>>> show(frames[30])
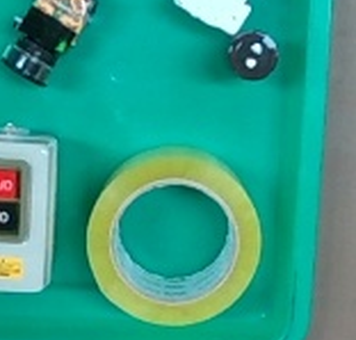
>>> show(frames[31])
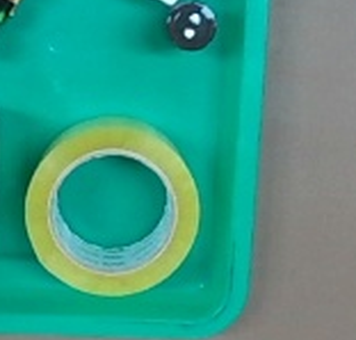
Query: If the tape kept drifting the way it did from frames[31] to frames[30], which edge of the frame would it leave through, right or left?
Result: Right.
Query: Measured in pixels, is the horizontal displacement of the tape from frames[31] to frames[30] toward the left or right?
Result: Right.
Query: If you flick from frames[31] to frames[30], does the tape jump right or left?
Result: Right.
